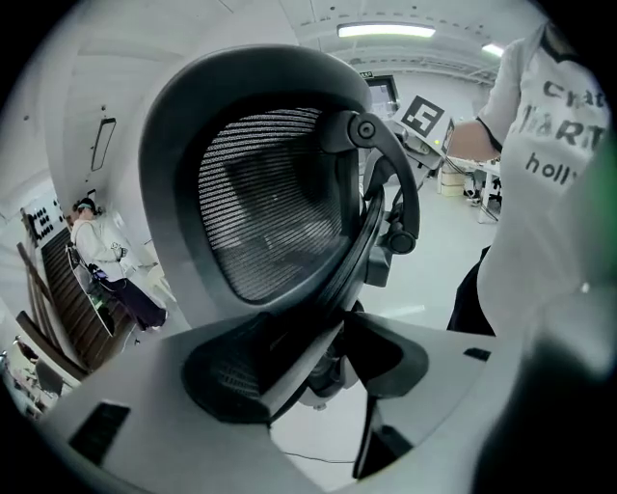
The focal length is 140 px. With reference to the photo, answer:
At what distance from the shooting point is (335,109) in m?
0.184

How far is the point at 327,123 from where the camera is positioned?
199mm

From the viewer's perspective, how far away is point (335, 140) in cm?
21.3

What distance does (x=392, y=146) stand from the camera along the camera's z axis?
0.200m

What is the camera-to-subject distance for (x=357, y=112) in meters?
0.183

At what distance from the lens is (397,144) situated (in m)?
0.196

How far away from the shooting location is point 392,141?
0.195 m
